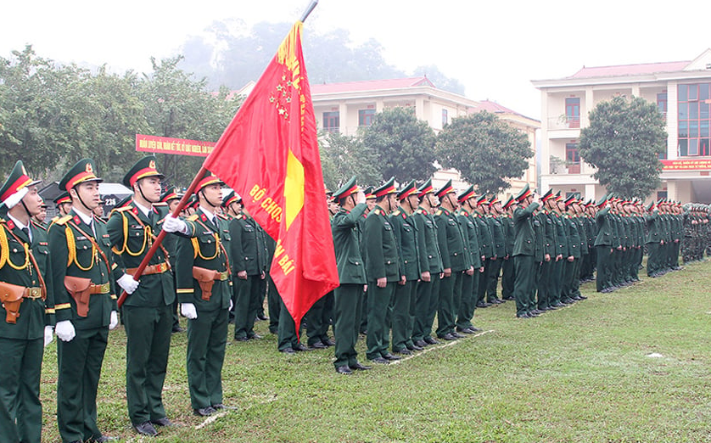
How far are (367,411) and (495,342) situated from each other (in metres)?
3.52

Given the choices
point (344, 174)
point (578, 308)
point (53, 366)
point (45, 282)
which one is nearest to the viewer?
point (45, 282)

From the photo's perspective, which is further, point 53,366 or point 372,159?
point 372,159

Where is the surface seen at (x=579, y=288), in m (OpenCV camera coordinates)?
(4.26, 1.29, 14.68)

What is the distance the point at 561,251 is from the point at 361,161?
27.0 metres

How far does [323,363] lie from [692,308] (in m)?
7.01

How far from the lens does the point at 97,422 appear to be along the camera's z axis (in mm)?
5792

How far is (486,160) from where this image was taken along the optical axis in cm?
4049

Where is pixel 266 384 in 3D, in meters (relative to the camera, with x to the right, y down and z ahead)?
(-0.80, 1.47, 7.05)

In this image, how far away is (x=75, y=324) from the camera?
5091 millimetres

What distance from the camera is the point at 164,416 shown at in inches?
225

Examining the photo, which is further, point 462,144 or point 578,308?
point 462,144

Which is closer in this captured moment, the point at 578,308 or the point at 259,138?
the point at 259,138

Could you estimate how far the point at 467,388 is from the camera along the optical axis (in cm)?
676

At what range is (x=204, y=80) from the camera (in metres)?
30.1

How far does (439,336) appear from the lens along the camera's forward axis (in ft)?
31.4

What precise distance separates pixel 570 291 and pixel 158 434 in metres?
9.65

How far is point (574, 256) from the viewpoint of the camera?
43.3 feet

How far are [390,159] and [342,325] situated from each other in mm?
33898

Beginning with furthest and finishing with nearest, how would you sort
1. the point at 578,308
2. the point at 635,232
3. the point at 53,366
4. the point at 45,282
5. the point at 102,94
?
the point at 102,94, the point at 635,232, the point at 578,308, the point at 53,366, the point at 45,282

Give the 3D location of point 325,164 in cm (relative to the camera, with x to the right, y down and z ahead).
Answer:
(-128, -243, 3289)

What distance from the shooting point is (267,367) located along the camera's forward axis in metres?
7.78

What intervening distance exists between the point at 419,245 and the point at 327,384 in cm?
231
